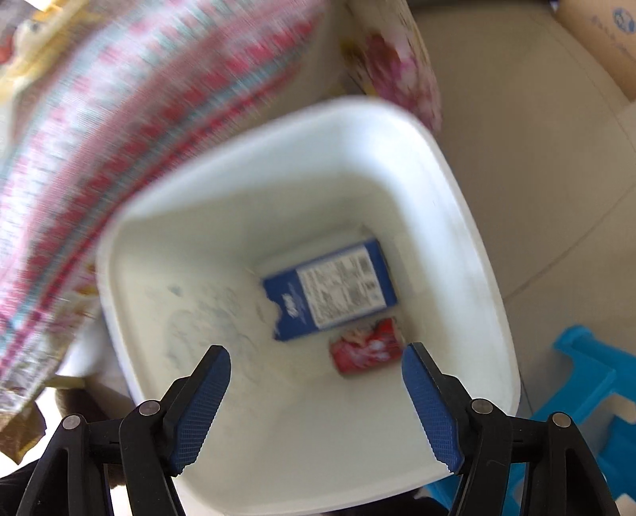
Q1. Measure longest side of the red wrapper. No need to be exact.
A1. 9cm

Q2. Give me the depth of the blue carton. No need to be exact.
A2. 38cm

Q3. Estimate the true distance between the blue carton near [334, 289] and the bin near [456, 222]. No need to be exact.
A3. 25cm

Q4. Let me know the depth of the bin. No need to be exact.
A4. 14cm

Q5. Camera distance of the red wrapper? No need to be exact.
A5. 35cm

